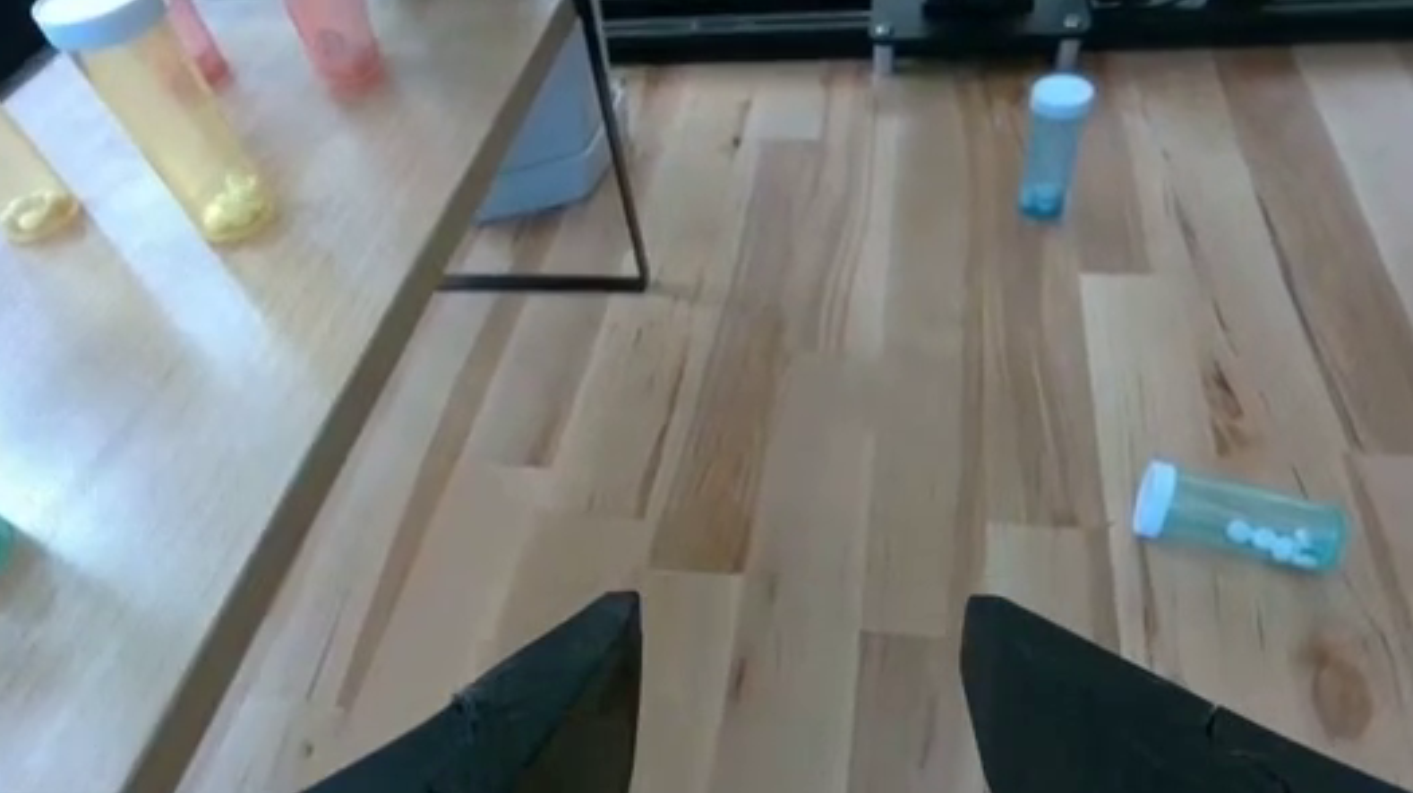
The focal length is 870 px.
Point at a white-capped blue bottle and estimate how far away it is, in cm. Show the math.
Location: (1065, 92)
Opposite edges: (1032, 215), (1067, 74)
Size in pixels = sqrt((1067 - 1032)**2 + (215 - 74)**2) = 145 px
Real size ~ 6.4 cm
Depth = focal length * real size / size in pixels = 870 * 6.4 / 145 = 38.4 cm
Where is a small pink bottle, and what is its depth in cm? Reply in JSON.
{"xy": [353, 76], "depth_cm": 28.4}
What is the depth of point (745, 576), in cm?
32.7
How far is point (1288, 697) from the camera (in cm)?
27.7
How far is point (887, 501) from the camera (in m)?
0.340
